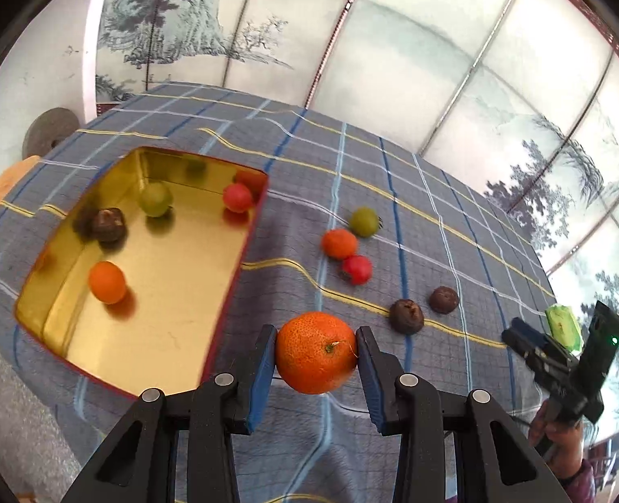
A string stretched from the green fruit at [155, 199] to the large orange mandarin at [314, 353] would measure 8.6 in.
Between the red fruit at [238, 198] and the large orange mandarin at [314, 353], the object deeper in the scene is the red fruit.
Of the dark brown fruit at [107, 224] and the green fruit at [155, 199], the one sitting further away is the green fruit.
